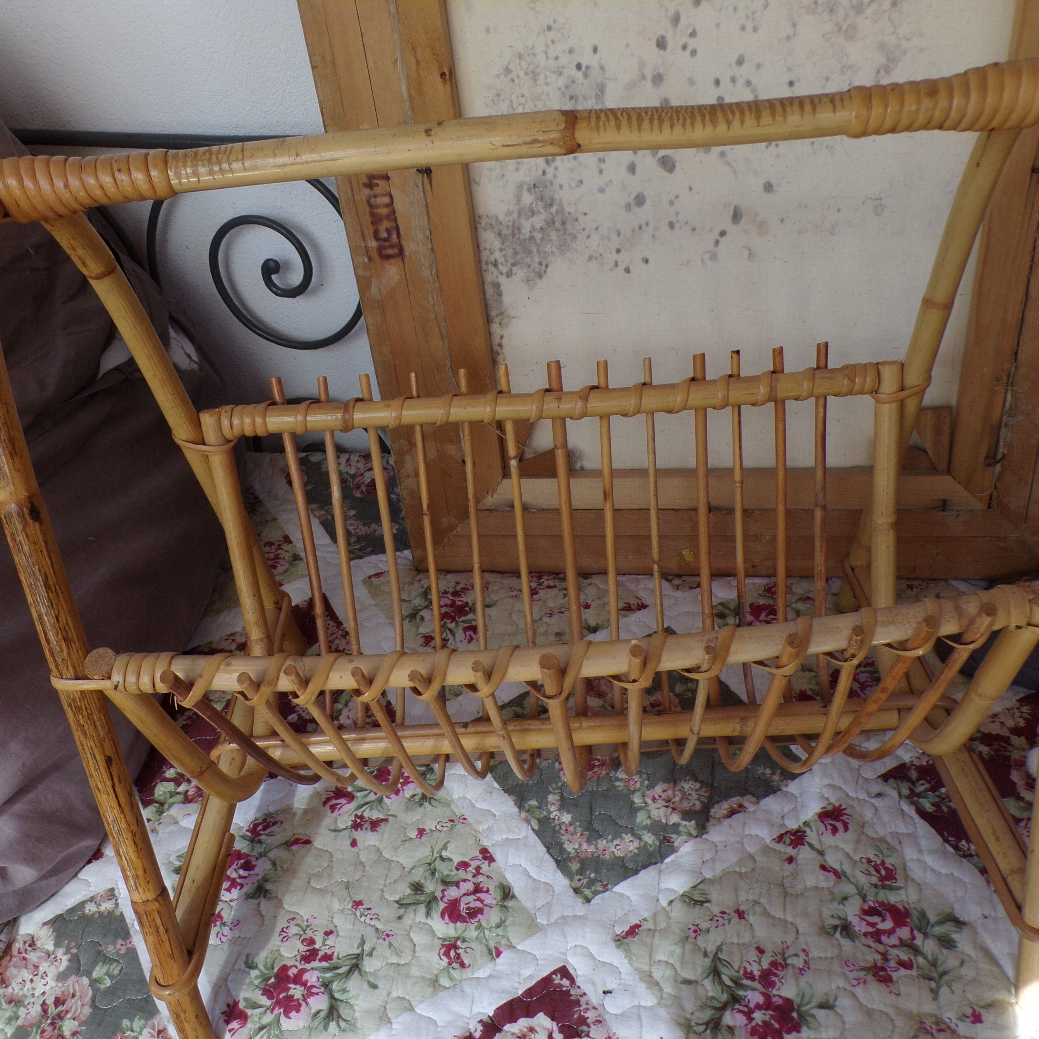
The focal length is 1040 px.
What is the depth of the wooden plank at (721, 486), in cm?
82.9
